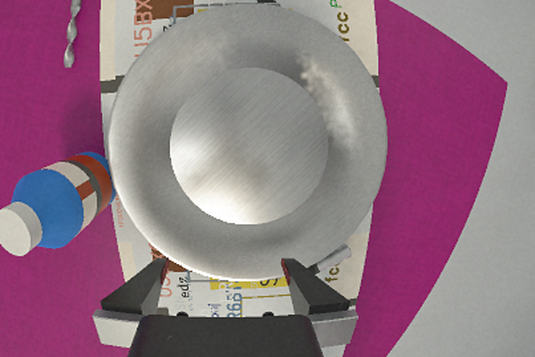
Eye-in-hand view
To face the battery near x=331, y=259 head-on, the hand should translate 9.8 cm to the right and 4.6 cm down.
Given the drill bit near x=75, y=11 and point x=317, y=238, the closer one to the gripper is point x=317, y=238.
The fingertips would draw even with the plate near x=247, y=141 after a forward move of 8.3 cm.
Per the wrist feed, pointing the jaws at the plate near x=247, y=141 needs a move up.
